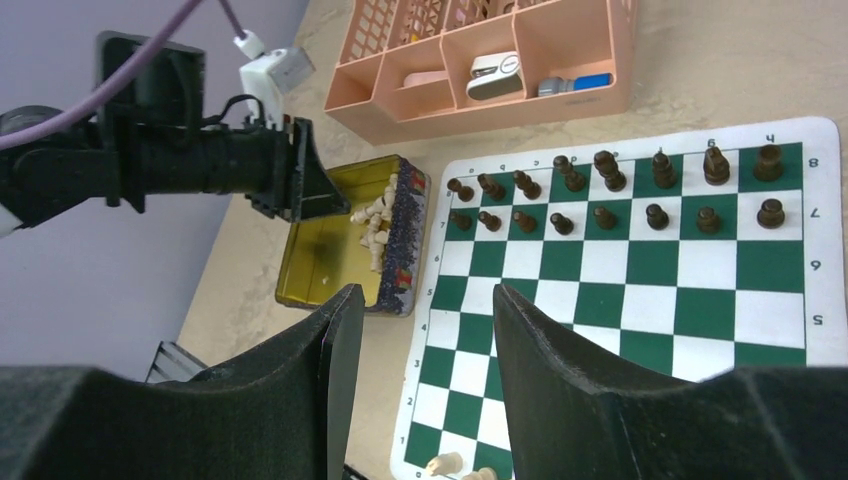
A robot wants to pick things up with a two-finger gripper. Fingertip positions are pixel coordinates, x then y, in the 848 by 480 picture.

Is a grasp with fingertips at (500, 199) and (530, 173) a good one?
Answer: No

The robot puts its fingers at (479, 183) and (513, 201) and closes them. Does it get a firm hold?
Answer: Yes

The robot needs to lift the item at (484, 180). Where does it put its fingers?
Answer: [[481, 203], [511, 179]]

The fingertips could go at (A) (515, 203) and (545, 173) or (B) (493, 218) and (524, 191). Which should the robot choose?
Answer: A

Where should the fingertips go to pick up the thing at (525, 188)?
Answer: [[507, 202], [554, 174]]

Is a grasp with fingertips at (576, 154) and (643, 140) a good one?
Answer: No

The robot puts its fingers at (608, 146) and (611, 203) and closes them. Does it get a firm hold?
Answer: Yes

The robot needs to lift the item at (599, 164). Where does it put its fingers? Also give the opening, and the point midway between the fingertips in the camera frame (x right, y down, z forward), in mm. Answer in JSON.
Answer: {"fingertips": [[610, 148], [611, 200]], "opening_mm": 48, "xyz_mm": [148, -61, 357]}

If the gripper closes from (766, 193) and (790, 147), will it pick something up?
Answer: Yes

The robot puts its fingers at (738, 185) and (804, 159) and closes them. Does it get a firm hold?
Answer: Yes

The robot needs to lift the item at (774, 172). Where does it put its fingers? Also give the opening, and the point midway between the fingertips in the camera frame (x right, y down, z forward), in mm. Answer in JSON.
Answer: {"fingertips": [[753, 197], [786, 140]], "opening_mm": 47, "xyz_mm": [241, -56, 307]}

